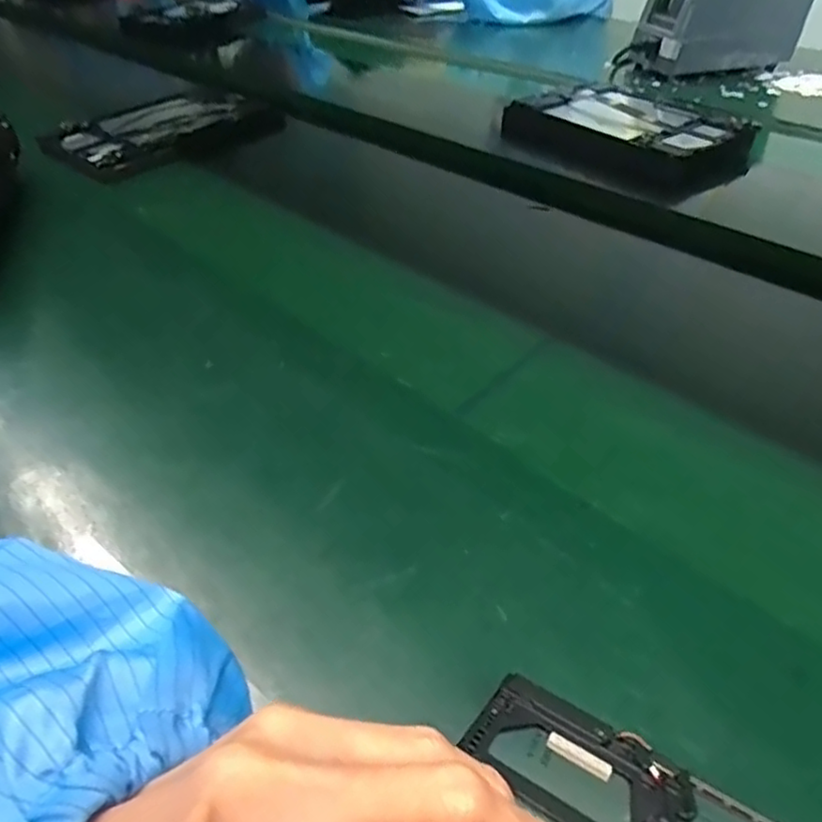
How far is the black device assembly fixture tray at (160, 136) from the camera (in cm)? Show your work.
Endpoints: (57, 160), (269, 106)
Physical span ≈ 30.2 cm
Span in pixels = sqrt((269 - 57)^2 + (160 - 106)^2) = 219 px
Focal length ≈ 630 px
Depth = focal length * physical span / span in pixels = 630 * 30.2 / 219 = 86.9 cm
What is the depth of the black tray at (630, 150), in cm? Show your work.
Endpoints: (503, 108), (748, 170)
Physical span ≈ 29.8 cm
Span in pixels = sqrt((748 - 503)^2 + (170 - 108)^2) = 253 px
Depth = focal length * physical span / span in pixels = 630 * 29.8 / 253 = 74.2 cm
